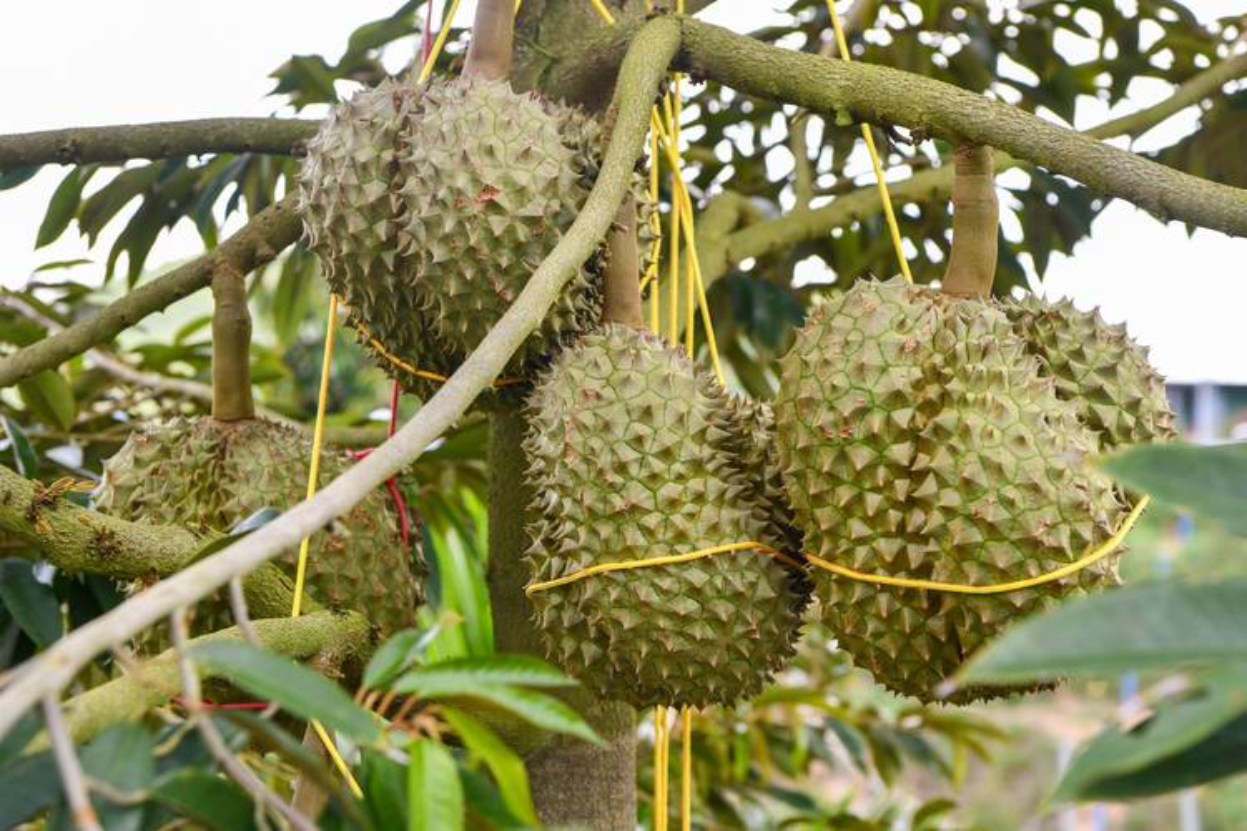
Of the durian husk at (931, 476) and the drooping leaf at (483, 673), which lies nearer to the camera?
Answer: The closer one is the drooping leaf.
Need to know how much deeper the surface at (448, 185) is than the thick tree branch at (168, 682). Roughly is fine.
Answer: Something like 0.4 m.
Let me know the depth of the green leaf at (509, 702). Roughly is fine.
Answer: About 1.0 m.
The surface at (627, 594) — depth? Roughly is fine.
Answer: Close to 1.4 m.
I'd like the distance from the camera to the surface at (630, 378). Roughly is fine.
Answer: Roughly 1.5 m from the viewpoint.
